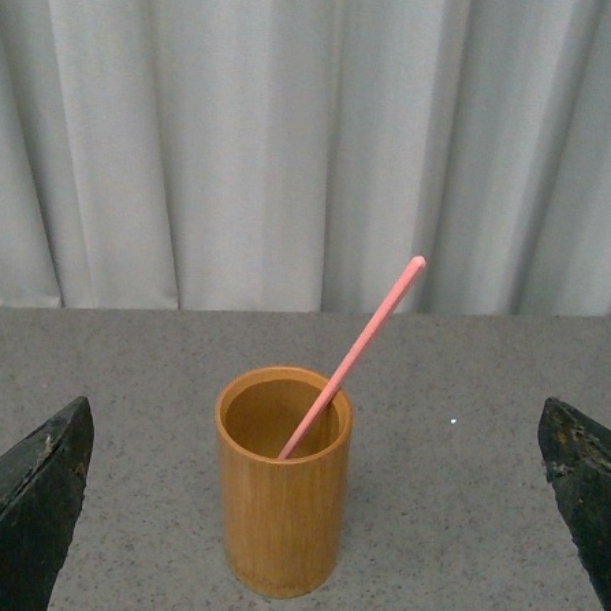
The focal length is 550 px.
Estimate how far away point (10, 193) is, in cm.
57.0
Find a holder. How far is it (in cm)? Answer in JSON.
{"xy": [283, 484], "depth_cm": 29.7}
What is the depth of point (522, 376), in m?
0.542
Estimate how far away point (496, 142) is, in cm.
58.1
